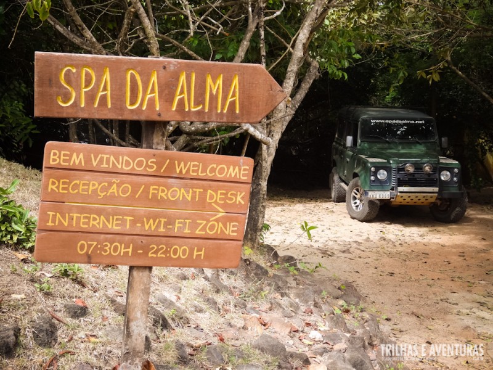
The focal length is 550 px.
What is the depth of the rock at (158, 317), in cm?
356.1
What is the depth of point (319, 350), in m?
3.952
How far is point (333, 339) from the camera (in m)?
4.191
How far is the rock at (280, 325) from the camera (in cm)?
421.1
